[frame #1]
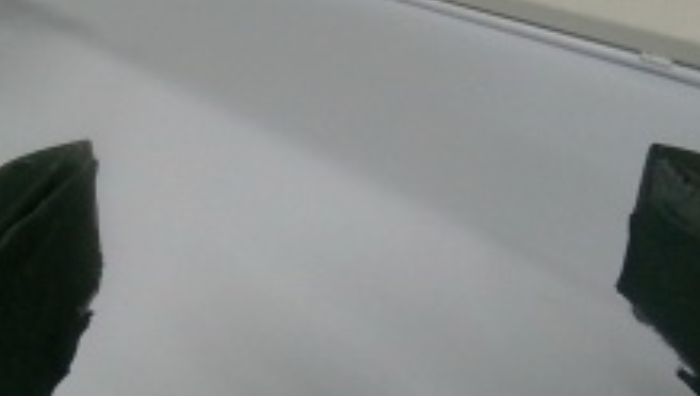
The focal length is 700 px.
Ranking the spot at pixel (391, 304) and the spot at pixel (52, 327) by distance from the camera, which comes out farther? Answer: the spot at pixel (391, 304)
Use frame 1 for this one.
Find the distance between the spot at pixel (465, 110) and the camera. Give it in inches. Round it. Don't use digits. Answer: nine inches
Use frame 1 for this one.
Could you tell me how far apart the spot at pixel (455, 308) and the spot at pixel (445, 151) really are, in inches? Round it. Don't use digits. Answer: two inches
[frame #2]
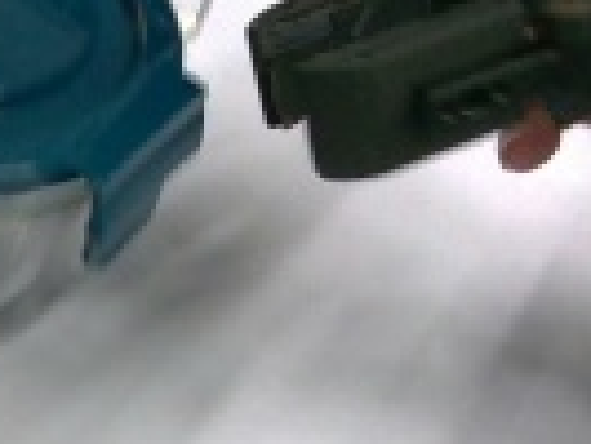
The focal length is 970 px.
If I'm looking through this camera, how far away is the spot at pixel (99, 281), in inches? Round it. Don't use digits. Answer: eleven inches
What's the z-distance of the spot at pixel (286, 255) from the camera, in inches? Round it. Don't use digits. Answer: thirteen inches
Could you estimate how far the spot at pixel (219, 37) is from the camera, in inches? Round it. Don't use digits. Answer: sixteen inches
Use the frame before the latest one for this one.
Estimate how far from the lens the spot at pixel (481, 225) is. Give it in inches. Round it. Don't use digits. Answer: eight inches
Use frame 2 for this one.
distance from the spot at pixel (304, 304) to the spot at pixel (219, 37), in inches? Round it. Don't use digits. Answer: six inches
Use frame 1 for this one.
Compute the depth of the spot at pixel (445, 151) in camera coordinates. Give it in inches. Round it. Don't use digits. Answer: nine inches
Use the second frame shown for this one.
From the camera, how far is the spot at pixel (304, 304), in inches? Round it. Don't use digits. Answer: twelve inches
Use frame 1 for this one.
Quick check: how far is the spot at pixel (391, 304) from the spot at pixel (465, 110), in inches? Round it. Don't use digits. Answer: three inches
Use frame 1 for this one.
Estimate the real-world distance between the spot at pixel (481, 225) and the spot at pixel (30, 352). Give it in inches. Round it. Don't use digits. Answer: six inches
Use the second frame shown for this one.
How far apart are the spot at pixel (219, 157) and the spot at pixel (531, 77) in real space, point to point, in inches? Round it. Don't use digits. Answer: seven inches
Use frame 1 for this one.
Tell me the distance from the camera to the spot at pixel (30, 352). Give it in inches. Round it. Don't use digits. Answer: three inches
